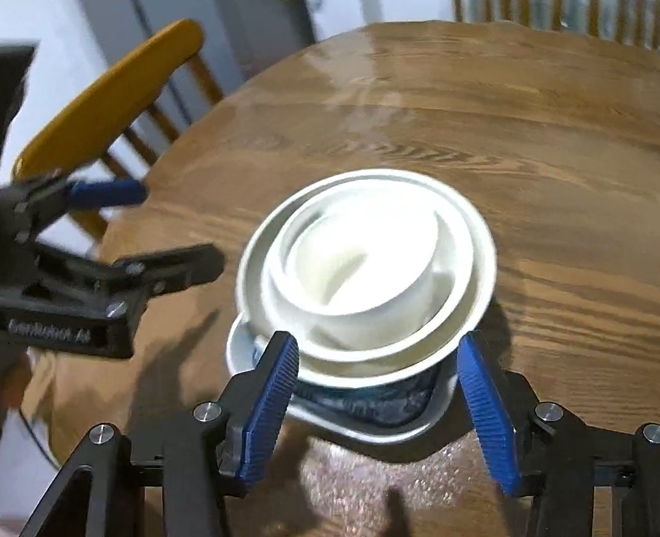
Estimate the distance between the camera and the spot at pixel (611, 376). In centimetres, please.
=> 18.2 cm
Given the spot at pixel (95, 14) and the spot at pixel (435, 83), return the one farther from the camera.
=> the spot at pixel (95, 14)
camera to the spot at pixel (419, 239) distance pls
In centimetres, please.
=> 18.5 cm
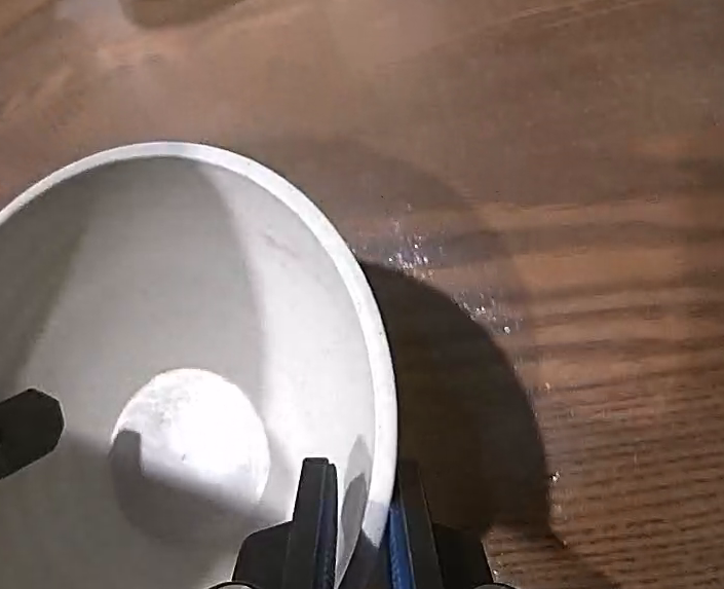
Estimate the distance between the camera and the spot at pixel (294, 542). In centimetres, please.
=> 9.1 cm
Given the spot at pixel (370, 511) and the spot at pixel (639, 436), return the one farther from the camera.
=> the spot at pixel (639, 436)
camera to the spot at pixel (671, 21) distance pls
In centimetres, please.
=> 17.8 cm
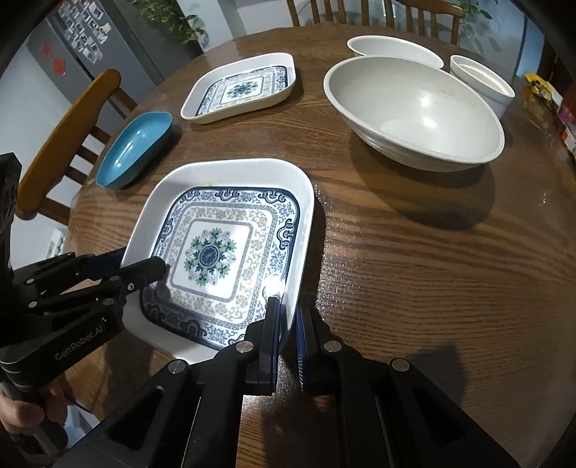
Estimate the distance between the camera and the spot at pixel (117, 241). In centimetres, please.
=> 19.0 cm
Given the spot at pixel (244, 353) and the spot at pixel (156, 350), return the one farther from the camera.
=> the spot at pixel (156, 350)
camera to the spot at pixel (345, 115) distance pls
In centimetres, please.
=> 10.8 cm
